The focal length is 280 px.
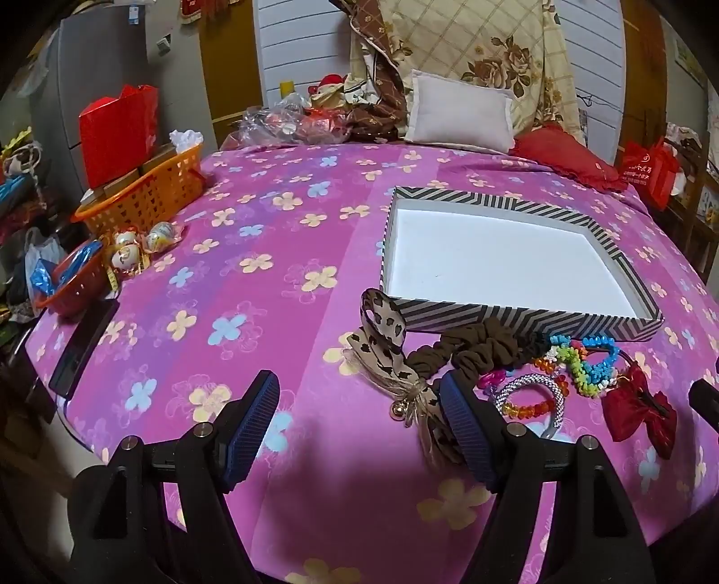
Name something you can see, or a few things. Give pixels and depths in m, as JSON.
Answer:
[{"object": "leopard-print ribbon bow", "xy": [391, 355], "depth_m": 0.175}, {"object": "orange basket", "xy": [148, 198], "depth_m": 0.373}]

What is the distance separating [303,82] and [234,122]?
38.1 centimetres

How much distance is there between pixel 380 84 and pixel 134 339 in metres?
1.055

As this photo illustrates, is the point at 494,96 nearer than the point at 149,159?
No

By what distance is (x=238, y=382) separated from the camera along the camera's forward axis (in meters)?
0.197

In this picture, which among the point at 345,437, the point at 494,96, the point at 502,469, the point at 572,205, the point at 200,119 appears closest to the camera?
the point at 502,469

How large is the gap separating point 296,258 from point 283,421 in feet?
0.628

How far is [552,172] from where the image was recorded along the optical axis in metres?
0.579

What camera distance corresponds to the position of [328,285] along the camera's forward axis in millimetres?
273

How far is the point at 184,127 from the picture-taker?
3.691 ft

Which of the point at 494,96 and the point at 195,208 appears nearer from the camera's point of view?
the point at 195,208

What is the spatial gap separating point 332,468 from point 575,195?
27.83 inches

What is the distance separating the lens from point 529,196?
436mm

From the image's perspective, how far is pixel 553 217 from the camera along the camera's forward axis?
1.085ft

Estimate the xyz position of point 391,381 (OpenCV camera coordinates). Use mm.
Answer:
(21, 52, 177)

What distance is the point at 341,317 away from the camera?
242mm

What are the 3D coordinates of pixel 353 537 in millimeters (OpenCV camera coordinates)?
(-4, 137, 117)

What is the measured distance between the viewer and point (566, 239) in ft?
1.055
